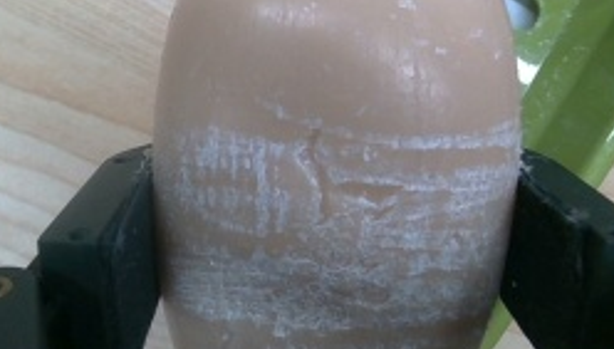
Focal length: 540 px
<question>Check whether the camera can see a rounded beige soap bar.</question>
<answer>Yes.</answer>
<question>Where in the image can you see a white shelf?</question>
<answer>Not in this picture.</answer>
